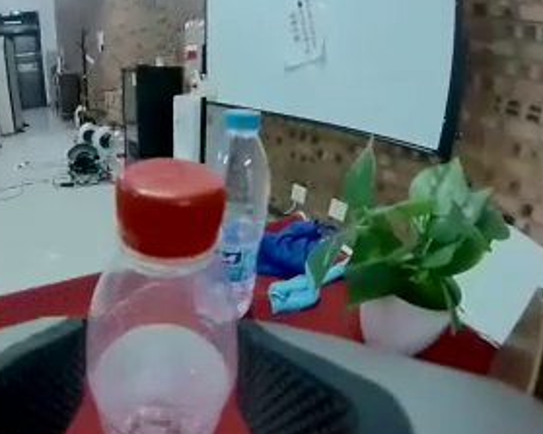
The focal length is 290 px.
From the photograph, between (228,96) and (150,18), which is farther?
(150,18)

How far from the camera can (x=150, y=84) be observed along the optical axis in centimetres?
214.5

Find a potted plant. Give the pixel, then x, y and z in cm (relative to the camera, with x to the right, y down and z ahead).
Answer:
[413, 246], at (12.6, 2.7, 27.1)

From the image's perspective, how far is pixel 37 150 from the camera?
302.6cm

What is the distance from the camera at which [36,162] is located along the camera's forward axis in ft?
8.846

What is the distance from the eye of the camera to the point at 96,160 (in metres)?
2.590

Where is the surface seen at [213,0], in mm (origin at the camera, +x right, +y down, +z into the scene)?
(-232, -1131, 1296)

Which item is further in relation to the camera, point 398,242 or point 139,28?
point 139,28

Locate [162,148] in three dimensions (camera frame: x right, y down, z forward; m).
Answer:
(-0.955, -0.612, 2.468)

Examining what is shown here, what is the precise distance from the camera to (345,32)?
0.944m

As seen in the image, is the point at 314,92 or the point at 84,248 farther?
the point at 84,248

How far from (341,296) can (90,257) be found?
169.1cm

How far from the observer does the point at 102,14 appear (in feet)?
10.774

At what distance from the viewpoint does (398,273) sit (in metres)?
0.277

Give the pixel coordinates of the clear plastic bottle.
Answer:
(160, 343)

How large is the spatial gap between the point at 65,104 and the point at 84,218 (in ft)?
11.291

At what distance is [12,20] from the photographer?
2.847 m

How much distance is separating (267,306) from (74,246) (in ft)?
5.930

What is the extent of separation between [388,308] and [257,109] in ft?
3.971
